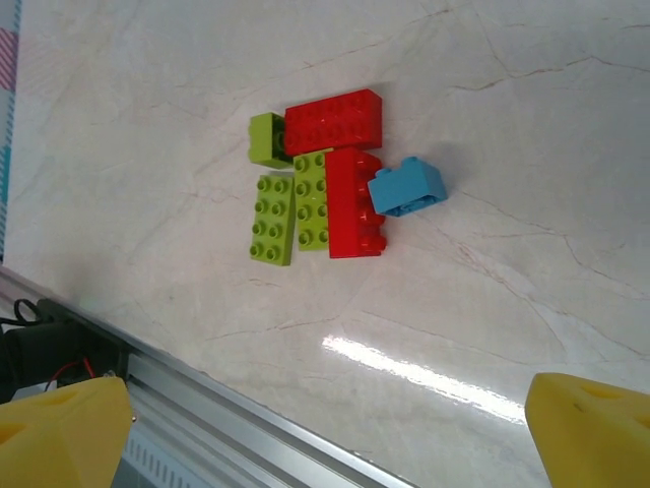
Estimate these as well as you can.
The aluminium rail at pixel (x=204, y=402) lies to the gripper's left.
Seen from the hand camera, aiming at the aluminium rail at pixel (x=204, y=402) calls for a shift down.
